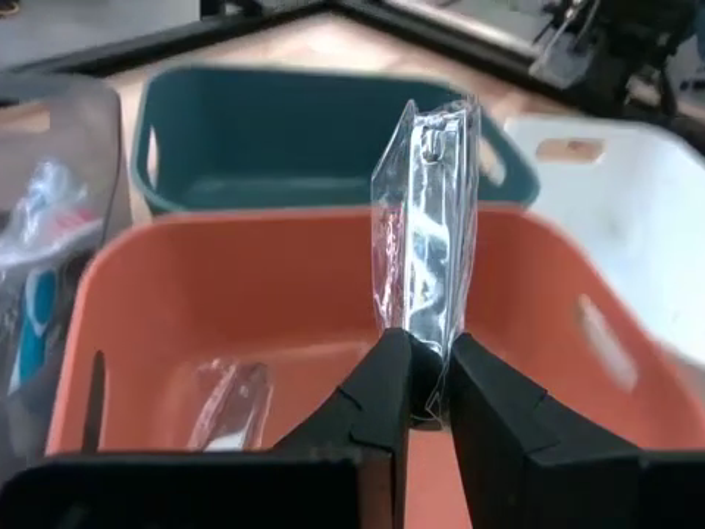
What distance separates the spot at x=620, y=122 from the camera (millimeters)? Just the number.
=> 501
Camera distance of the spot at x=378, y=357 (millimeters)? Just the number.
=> 90
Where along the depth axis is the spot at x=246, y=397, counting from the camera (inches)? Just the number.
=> 8.7
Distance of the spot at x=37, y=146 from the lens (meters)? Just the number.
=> 0.273
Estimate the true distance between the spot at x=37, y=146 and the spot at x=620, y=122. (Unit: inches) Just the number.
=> 20.8
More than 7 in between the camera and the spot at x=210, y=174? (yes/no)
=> Yes
